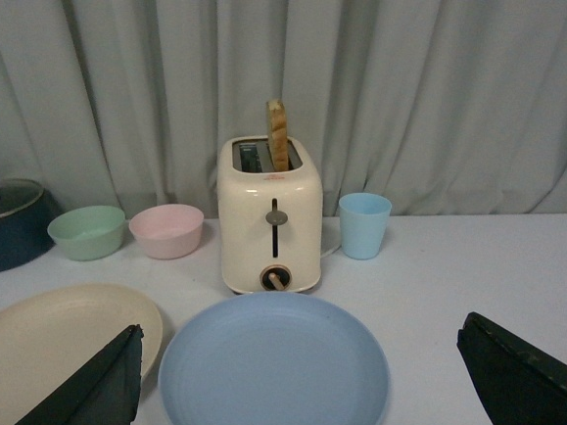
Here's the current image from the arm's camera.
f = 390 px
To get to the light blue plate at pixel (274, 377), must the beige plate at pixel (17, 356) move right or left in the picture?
Right
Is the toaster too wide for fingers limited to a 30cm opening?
No
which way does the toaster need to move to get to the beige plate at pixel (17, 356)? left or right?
Left
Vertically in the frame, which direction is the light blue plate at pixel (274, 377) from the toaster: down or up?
Down
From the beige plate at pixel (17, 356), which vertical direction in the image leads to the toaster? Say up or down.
Up
